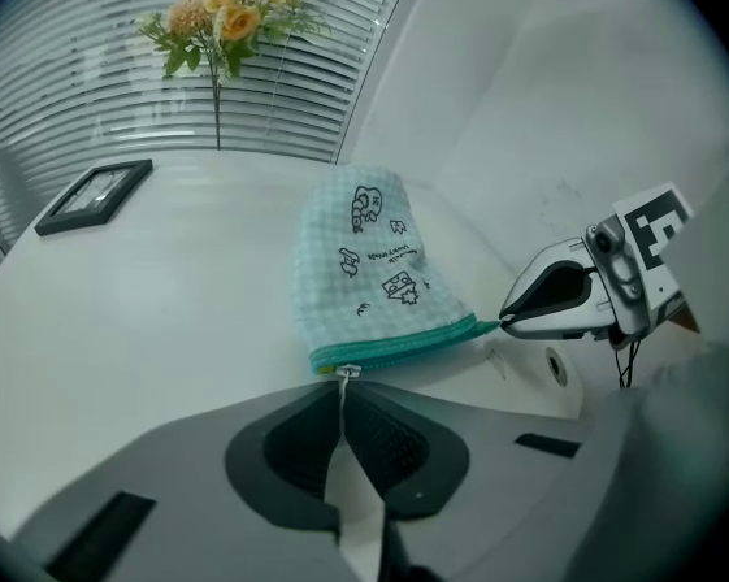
Input: What's the depth to the checked pouch seen at [374, 265]?
Output: Somewhere near 15.8 cm.
Input: Need depth of the spot at pixel [204, 344] from the camera.
Output: Roughly 9.1 cm from the viewpoint.
Input: Tell me the distance from the camera to the spot at pixel [191, 298].
Output: Depth: 10.3 cm.
Input: Work out how far the spot at pixel [290, 357] is from the camera's viewpoint.
Output: It's about 10.9 cm away.
Input: What's the as-the-crow-flies distance from the spot at pixel [298, 207] to the spot at pixel [290, 357]?
Output: approx 18.2 cm
Input: Say the depth of the spot at pixel [395, 169].
Output: Depth: 45.4 cm.
Input: The spot at pixel [298, 207] is further than the spot at pixel [372, 411] by how much?
Output: Roughly 13.5 cm.
Input: what depth is the spot at pixel [243, 298] at
Output: Estimated at 12.0 cm.
